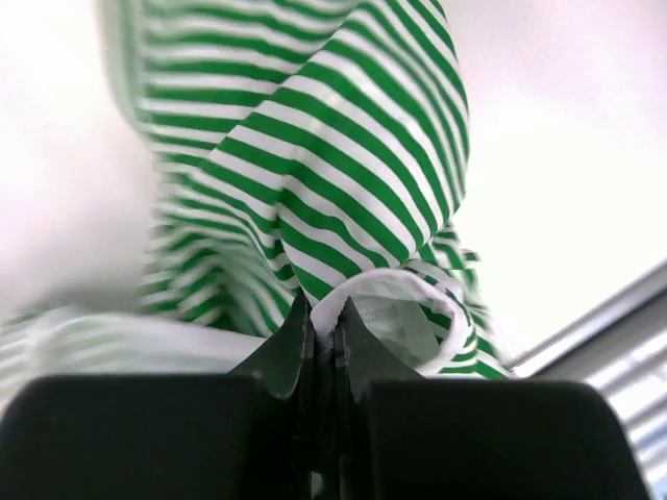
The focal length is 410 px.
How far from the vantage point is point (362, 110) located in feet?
0.529

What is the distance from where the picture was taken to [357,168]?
16.3 cm

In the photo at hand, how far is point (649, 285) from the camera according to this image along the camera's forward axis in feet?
0.773

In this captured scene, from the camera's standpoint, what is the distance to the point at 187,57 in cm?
18.9

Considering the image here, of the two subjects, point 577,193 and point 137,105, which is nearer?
point 137,105

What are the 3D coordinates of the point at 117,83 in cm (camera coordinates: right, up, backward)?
(-10.9, 8.5, -20.1)

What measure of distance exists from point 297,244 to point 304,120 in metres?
0.051

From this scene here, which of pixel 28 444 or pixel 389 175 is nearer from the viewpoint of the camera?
pixel 28 444

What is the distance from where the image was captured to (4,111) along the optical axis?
0.205 metres

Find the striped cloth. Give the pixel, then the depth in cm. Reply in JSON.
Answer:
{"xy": [313, 156], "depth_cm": 16.7}

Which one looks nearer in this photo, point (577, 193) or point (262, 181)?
point (262, 181)

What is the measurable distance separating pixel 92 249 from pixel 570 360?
284 mm

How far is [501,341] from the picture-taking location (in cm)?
23.9

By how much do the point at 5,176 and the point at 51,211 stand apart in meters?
0.028

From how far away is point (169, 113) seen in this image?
0.647ft

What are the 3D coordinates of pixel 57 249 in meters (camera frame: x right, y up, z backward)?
(-0.152, 0.002, -0.220)

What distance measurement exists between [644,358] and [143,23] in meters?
0.334

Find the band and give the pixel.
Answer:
(360, 290)

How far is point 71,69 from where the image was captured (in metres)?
0.202
